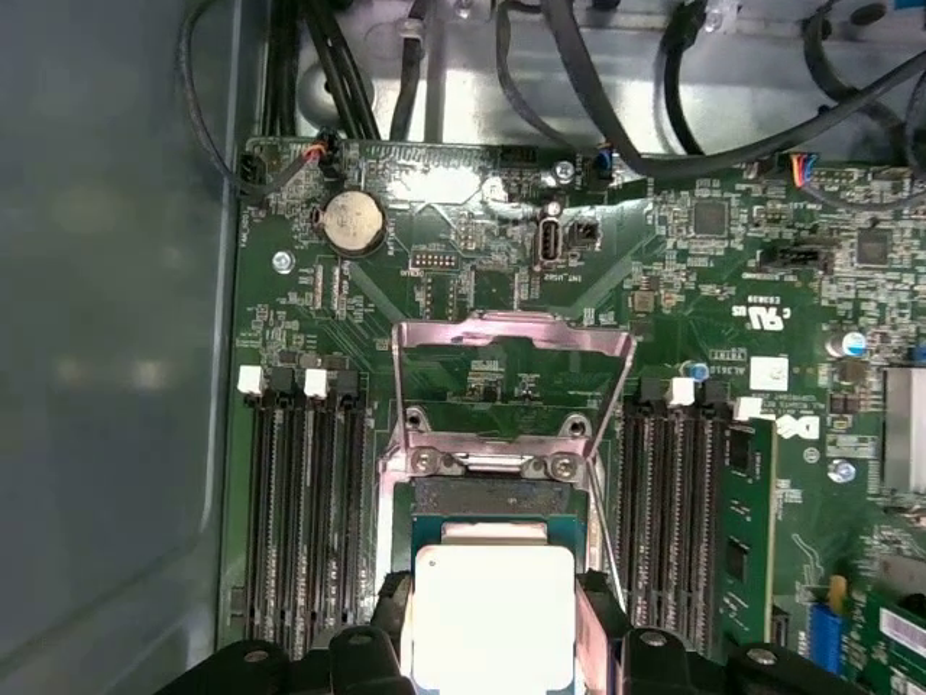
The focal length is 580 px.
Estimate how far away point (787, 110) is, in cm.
21.5
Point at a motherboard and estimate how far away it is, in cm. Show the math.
Location: (705, 332)
Endpoints: (231, 393), (886, 417)
Span in pixels = √((886 − 231)² + (417 − 393)²) = 655 px
Physical span ≈ 22.7 cm
Depth = focal length × physical span / span in pixels = 580 × 22.7 / 655 = 20.1 cm
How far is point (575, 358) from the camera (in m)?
0.20
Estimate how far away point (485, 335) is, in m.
0.14
